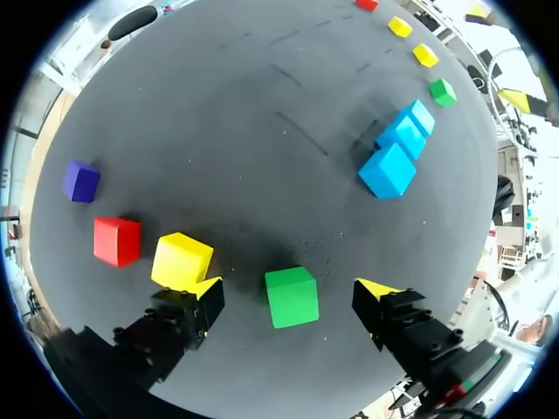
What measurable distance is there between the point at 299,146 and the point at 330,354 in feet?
0.63

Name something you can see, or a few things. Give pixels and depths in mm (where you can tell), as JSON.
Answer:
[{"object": "green cube", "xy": [293, 298], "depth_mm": 100}, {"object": "yellow cube", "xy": [181, 260], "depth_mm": 89}, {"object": "red cube", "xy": [117, 241]}, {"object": "purple cube", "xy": [81, 181]}]

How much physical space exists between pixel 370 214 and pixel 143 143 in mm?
199

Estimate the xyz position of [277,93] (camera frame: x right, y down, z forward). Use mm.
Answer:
(-9, -98, 128)

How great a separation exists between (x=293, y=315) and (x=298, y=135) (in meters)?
0.12

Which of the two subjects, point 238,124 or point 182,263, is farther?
point 238,124

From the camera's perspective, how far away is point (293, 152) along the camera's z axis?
0.427ft

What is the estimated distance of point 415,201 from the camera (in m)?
0.15

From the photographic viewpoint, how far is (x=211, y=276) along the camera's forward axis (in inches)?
4.72

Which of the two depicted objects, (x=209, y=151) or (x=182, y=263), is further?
(x=209, y=151)

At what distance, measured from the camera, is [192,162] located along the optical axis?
4.62 inches

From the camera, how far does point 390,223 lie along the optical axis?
0.476 ft

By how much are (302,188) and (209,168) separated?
6.9 centimetres

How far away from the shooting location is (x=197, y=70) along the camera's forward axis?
0.12m

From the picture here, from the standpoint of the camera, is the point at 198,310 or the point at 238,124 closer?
the point at 198,310

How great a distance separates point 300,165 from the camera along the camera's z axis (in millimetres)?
131

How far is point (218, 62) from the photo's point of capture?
11.8 cm

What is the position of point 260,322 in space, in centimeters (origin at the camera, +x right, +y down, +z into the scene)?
(-2.2, 8.6, 12.6)
